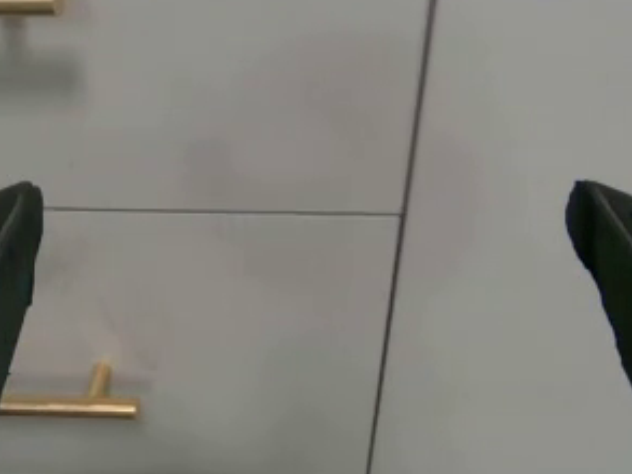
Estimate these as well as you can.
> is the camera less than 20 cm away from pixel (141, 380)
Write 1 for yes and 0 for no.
0
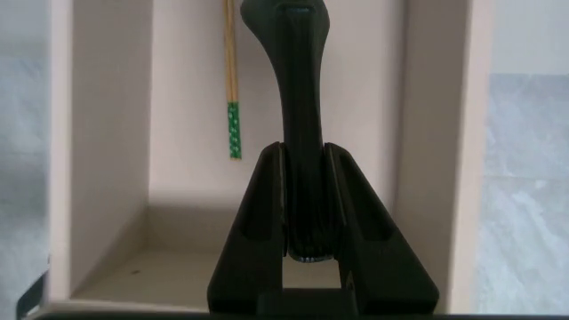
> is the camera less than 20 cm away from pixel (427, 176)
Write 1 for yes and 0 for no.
0
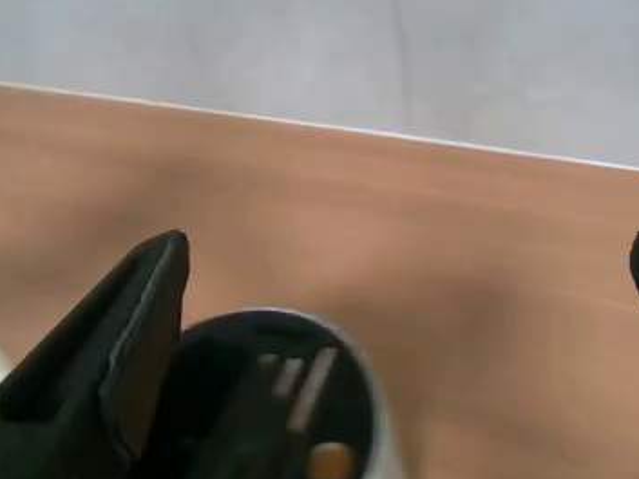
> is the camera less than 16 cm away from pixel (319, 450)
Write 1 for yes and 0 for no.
0
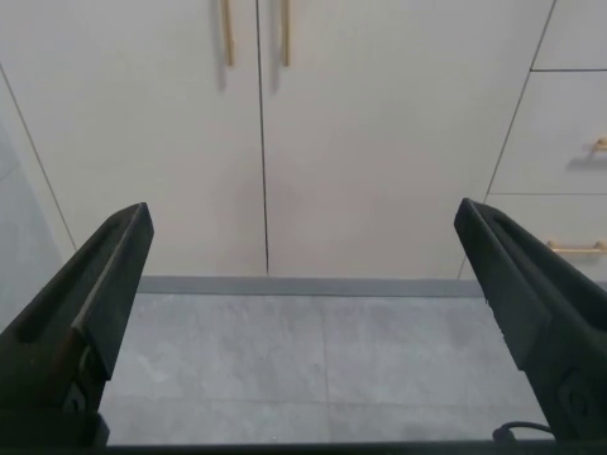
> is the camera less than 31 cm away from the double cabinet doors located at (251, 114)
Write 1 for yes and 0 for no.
0
